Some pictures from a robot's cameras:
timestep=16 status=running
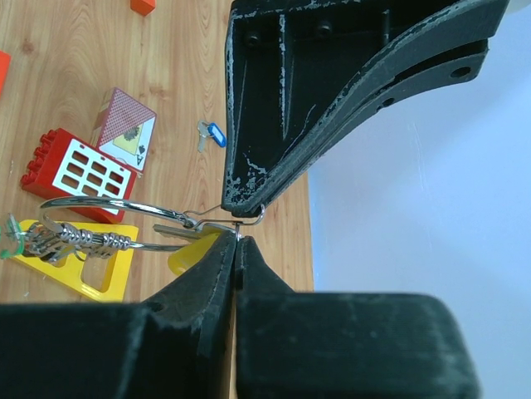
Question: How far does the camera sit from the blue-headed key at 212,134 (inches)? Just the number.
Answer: 22.5

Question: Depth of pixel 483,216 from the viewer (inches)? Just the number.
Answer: 24.6

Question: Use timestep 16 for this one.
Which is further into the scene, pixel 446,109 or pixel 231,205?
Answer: pixel 446,109

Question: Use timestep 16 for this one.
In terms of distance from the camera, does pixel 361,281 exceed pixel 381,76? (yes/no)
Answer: Yes

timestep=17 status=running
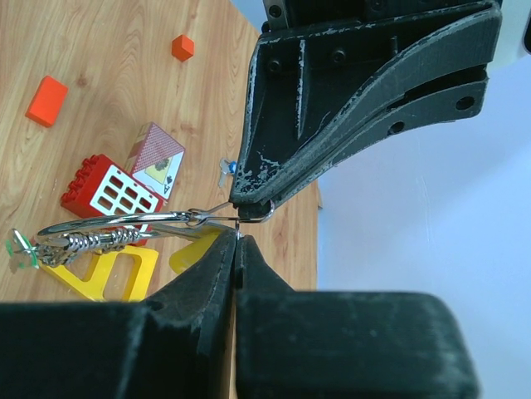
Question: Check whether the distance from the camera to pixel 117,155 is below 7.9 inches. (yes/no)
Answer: No

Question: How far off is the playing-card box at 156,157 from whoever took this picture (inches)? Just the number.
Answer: 18.1

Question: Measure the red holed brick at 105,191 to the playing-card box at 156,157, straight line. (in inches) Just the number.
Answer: 3.9

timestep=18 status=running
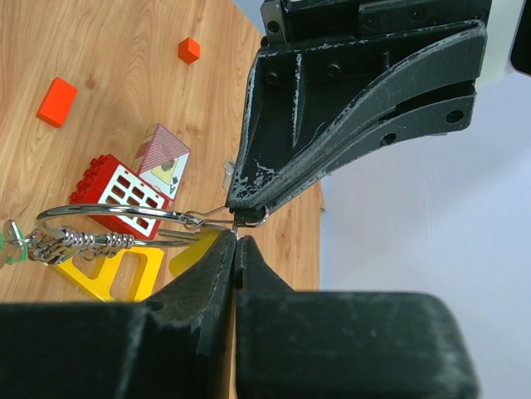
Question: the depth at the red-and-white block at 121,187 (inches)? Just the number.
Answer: 15.5

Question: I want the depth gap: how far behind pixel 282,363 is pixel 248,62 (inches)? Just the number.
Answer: 26.8

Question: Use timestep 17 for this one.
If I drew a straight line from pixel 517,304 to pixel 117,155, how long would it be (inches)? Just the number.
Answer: 26.1

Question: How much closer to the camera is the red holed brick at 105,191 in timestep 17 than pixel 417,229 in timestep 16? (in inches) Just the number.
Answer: 11.9

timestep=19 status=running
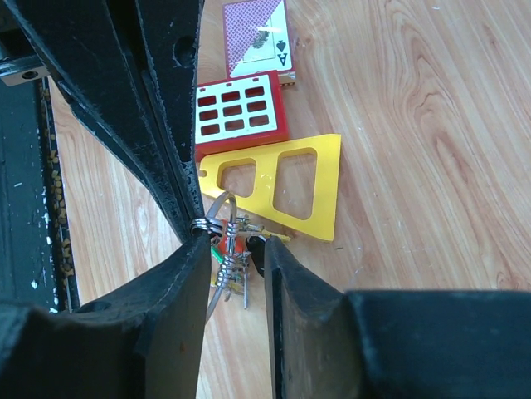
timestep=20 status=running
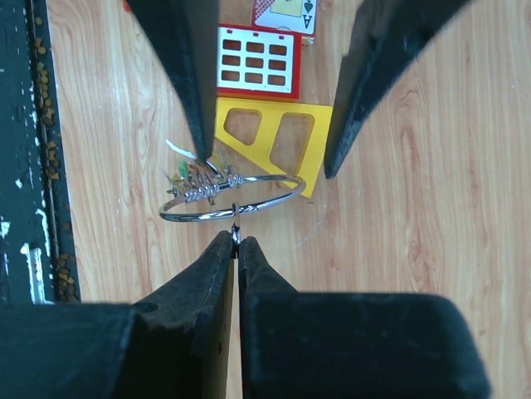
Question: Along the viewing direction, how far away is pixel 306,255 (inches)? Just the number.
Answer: 15.1

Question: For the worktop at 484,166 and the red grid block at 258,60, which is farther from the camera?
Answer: worktop

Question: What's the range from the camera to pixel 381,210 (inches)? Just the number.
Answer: 15.8

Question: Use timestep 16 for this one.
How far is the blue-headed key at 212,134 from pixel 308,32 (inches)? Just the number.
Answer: 17.4

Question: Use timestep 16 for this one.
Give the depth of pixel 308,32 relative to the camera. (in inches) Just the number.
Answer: 5.6

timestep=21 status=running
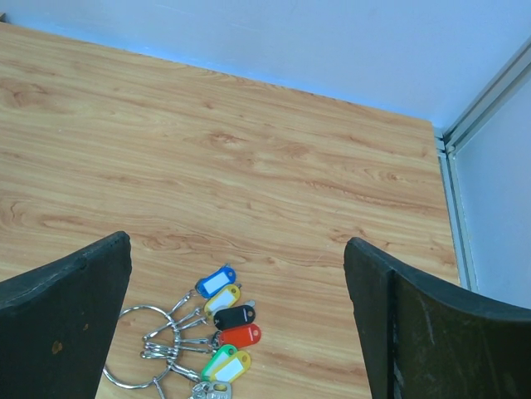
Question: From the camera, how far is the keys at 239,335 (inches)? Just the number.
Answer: 15.5

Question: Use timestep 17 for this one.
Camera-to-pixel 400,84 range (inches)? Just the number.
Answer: 5.7

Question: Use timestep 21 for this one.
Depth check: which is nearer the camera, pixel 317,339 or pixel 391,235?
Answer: pixel 317,339

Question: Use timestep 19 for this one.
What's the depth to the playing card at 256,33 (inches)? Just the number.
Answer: 13.6

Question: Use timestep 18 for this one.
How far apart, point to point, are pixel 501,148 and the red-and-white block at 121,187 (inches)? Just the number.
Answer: 27.6

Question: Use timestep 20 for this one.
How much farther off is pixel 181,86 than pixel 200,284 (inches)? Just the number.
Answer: 1.7

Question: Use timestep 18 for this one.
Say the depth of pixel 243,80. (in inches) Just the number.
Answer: 27.1

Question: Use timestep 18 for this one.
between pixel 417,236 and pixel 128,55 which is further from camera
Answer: pixel 417,236

